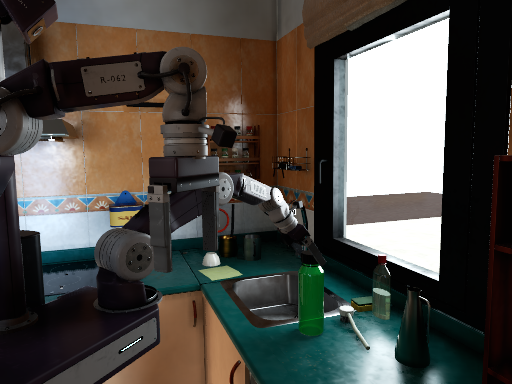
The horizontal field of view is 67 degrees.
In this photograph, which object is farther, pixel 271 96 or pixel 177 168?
pixel 271 96

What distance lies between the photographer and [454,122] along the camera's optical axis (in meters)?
1.220

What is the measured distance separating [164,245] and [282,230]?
2.503ft

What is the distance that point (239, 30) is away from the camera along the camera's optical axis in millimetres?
2459

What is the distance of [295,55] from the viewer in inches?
90.37

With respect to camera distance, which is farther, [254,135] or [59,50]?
[254,135]

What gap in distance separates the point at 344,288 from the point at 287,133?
110.4cm

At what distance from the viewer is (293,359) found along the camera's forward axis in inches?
45.56

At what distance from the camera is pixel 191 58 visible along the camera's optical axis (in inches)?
20.43

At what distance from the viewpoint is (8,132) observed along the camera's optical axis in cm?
47.4

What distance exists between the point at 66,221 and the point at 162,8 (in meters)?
1.380

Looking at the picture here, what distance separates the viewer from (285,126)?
248.3 cm

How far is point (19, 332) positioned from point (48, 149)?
1699 mm

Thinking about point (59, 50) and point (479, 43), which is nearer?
point (479, 43)

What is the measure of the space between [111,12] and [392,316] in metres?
2.150

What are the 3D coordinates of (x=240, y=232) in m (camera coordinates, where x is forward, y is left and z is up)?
(2.594, 0.105, -0.274)

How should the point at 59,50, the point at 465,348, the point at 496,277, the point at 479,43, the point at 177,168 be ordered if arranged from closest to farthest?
the point at 177,168, the point at 496,277, the point at 479,43, the point at 465,348, the point at 59,50

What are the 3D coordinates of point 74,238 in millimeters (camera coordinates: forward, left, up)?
(2248, 1065, -273)

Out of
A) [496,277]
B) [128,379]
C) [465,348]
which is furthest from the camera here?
[128,379]

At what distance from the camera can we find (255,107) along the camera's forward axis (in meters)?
2.543

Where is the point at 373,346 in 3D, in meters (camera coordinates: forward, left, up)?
(1.227, -0.376, -0.494)

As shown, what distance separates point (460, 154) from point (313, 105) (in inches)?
40.71

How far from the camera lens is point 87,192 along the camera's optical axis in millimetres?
2248
